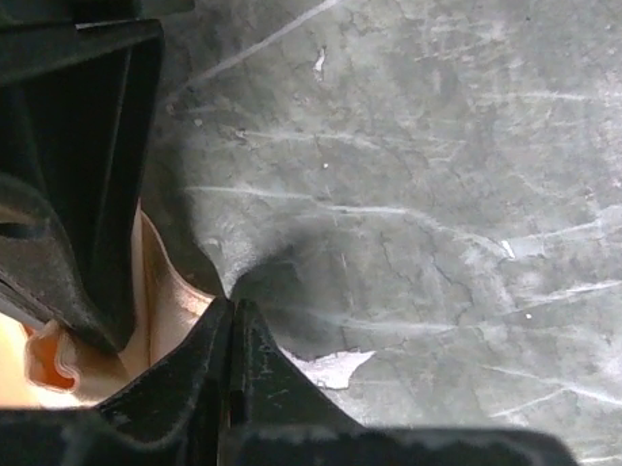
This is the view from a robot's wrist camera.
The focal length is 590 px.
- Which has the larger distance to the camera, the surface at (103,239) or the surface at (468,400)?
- The surface at (468,400).
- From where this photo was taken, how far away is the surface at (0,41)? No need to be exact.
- 2 inches.
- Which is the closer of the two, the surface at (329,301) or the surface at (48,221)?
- The surface at (48,221).
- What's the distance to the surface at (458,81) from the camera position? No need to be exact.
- 5 inches.
